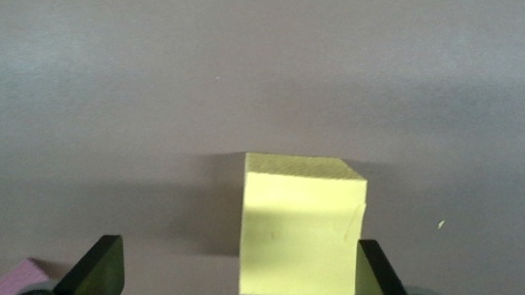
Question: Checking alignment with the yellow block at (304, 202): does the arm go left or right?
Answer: Right

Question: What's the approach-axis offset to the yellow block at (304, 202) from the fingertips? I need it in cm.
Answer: Roughly 3.2cm

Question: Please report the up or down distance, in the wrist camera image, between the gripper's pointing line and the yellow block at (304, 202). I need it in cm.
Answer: 1.4cm up

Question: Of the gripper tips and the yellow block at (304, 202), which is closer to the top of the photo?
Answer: The yellow block at (304, 202)

